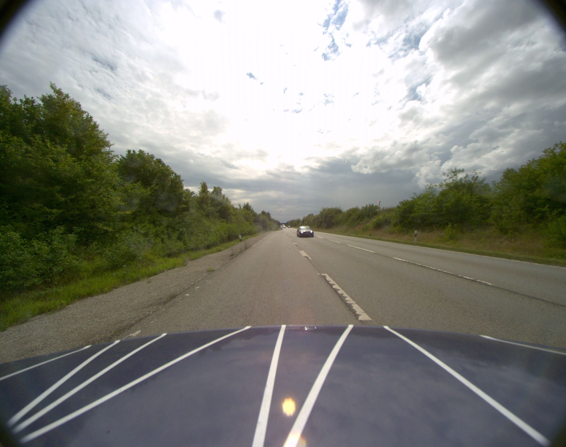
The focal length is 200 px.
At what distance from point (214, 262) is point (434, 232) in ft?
60.2

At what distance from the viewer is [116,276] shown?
23.3 feet

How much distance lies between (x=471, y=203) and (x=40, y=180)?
78.9ft

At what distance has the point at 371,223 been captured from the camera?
31.5 metres

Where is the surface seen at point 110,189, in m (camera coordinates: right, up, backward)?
(-7.47, 1.57, -8.54)

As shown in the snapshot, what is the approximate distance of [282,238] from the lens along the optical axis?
84.8 feet

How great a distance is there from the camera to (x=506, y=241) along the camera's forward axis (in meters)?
11.2

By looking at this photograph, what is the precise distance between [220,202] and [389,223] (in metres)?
25.1

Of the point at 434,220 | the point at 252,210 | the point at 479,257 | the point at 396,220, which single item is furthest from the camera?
the point at 252,210

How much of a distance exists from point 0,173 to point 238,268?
7427 millimetres

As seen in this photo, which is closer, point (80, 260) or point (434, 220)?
point (80, 260)

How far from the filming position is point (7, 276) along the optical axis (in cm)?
460

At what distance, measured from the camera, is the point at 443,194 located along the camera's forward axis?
17.4 metres

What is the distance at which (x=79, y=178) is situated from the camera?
6.78 m

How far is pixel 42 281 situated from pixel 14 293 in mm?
666

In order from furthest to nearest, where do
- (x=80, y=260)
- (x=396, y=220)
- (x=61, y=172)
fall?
(x=396, y=220)
(x=80, y=260)
(x=61, y=172)

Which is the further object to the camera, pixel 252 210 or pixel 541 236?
pixel 252 210

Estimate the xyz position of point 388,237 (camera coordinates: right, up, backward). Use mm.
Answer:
(11736, -1292, -22270)

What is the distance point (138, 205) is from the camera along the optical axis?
465 inches

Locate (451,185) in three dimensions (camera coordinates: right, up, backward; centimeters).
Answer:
(1737, 417, -2060)

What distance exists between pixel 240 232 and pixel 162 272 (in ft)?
65.8

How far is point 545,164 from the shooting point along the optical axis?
450 inches

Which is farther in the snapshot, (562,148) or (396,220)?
(396,220)
